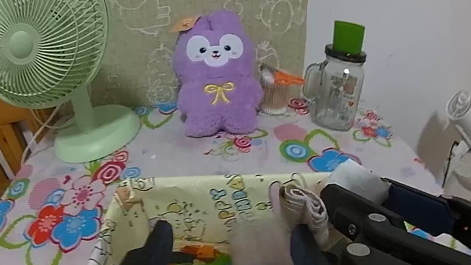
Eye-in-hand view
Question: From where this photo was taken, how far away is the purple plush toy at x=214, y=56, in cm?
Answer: I'd estimate 37.5 centimeters.

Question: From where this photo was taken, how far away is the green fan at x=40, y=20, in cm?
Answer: I'd estimate 19.6 centimeters.

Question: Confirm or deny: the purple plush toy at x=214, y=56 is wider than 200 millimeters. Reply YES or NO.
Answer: NO

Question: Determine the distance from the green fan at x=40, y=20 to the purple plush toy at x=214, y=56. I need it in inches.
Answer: My estimate is 10.2 inches.

